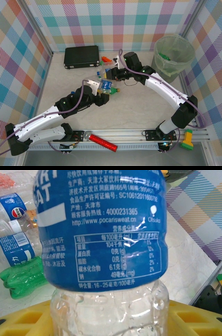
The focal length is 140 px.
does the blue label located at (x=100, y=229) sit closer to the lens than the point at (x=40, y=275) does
yep
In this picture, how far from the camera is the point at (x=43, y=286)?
Along the camera's viewing axis, the point at (x=43, y=286) is 292 mm out.
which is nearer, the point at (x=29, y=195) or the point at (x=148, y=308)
Comparing how far the point at (x=29, y=195) and the point at (x=148, y=308) are from the camera, the nearer is the point at (x=148, y=308).
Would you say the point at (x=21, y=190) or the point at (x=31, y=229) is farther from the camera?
As for the point at (x=21, y=190) and the point at (x=31, y=229), the farther away is the point at (x=21, y=190).
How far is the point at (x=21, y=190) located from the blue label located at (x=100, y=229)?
The Euclidean distance from the point at (x=21, y=190) to the blue label located at (x=100, y=229) measures 392 mm.
